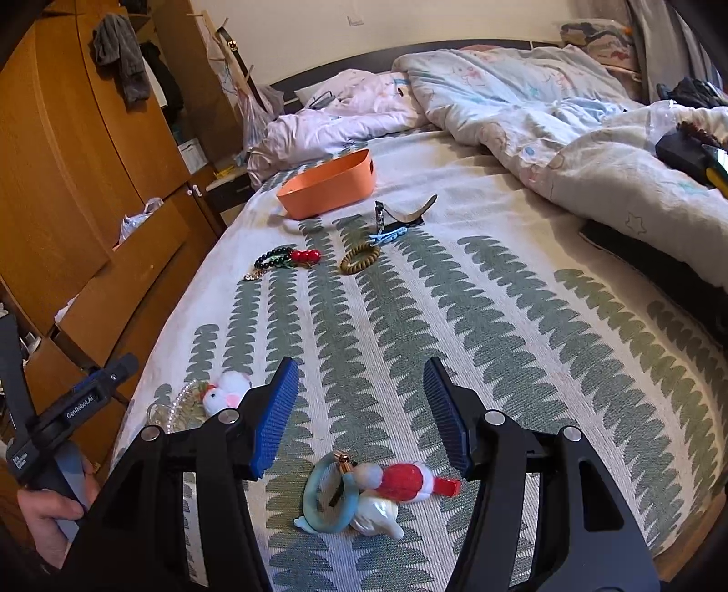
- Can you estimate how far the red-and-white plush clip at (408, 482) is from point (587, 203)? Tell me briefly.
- Measured in 3D, the distance from point (587, 203) to the red-and-white plush clip at (408, 482) is 363 millimetres.
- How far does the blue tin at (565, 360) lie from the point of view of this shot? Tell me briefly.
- No blue tin in view, so I can't say.
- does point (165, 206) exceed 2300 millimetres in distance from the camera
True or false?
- False.
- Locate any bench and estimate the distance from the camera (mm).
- I can't spot any bench.
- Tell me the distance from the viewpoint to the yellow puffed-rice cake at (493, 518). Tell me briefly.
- There isn't a yellow puffed-rice cake in this view.
